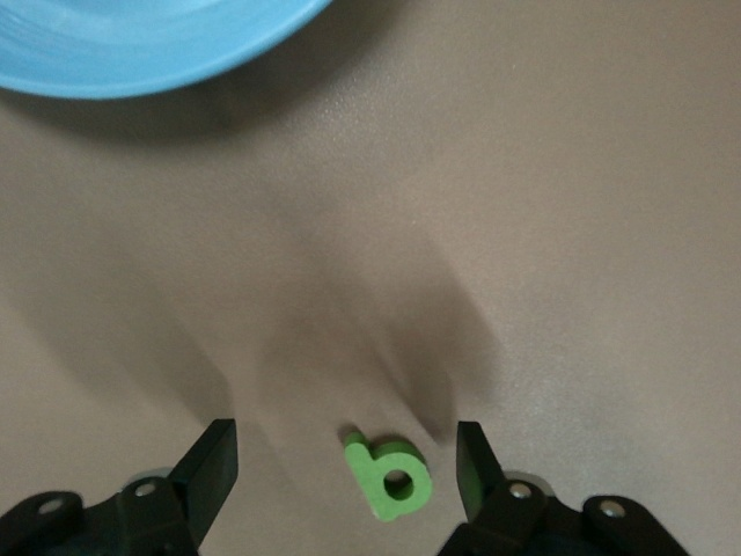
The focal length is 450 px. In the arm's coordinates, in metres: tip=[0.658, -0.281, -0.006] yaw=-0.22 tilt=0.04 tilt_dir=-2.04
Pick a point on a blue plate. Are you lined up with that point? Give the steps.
Blue plate: at (71, 49)
Spot straight below the gripper: (346, 452)
Offset right in the picture ≈ -0.076 m
Offset up in the picture ≈ 0.136 m
Picture right, in the arm's axes = (cos(yaw), sin(yaw)) = (cos(-0.22), sin(-0.22)) = (0.976, -0.218)
Picture up, in the arm's axes = (-sin(yaw), cos(yaw)) = (0.218, 0.976)
Move = offset right × picture right + offset up × picture up = -0.076 × (0.976, -0.218) + 0.136 × (0.218, 0.976) = (-0.045, 0.149) m
Target = tip + move = (0.658, -0.281) + (-0.045, 0.149) = (0.613, -0.132) m
Distance to move = √((-0.045)² + 0.149²) = 0.156 m
Lined up (within 0.02 m)? 0.156 ≥ 0.02, so no
